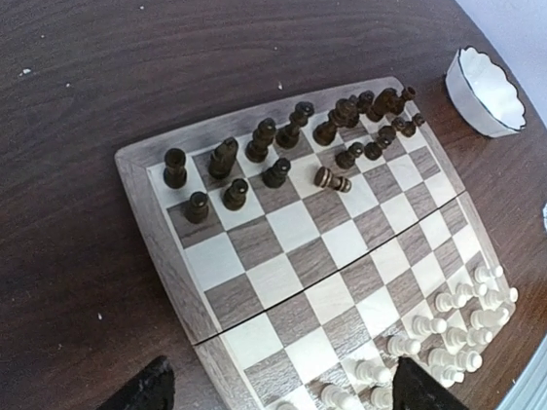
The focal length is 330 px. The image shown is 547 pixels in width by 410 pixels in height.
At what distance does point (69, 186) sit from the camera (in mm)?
219

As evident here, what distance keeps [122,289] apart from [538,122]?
0.691 m

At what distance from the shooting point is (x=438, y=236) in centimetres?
26.5

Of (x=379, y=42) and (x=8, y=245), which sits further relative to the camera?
(x=379, y=42)

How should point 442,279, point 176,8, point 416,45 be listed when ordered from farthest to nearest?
point 416,45
point 176,8
point 442,279

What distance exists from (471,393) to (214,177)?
0.321 meters

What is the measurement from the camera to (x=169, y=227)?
0.679ft

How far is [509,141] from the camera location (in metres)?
0.399

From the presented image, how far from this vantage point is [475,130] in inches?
14.74

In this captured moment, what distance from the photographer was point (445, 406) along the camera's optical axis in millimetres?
60

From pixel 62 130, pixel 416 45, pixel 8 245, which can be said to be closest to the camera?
pixel 8 245

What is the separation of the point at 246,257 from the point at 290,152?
8.9 centimetres

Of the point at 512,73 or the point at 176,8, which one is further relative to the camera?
the point at 512,73

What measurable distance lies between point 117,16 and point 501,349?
0.551 metres

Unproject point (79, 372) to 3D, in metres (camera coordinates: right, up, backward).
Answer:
(-0.136, -0.115, -0.180)

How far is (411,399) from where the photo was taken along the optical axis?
0.075m

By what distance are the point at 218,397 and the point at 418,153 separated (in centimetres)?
27.1

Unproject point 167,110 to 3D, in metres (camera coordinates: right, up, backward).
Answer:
(-0.090, 0.080, -0.261)

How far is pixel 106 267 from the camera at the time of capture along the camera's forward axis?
0.210 m

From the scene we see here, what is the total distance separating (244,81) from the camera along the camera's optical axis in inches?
11.50

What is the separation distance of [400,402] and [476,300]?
0.768ft

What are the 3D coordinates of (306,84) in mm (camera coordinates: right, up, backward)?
(32, 120, -311)

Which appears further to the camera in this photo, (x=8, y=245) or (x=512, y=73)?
(x=512, y=73)
